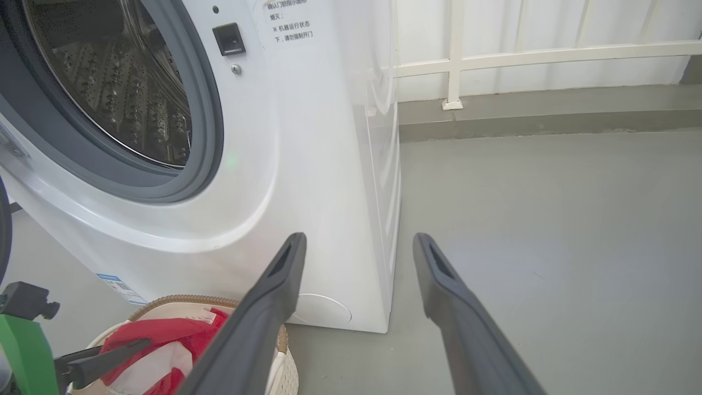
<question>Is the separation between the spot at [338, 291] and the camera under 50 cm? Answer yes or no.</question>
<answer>yes</answer>
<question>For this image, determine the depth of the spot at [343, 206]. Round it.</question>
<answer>~26 cm</answer>
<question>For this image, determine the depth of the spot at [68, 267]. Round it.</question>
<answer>~71 cm</answer>
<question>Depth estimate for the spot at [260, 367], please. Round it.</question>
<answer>~6 cm</answer>
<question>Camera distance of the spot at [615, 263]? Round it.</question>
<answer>~46 cm</answer>
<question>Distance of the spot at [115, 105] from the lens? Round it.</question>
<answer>~45 cm</answer>
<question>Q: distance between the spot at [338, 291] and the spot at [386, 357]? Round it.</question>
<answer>~15 cm</answer>
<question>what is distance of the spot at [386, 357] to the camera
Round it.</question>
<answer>~40 cm</answer>
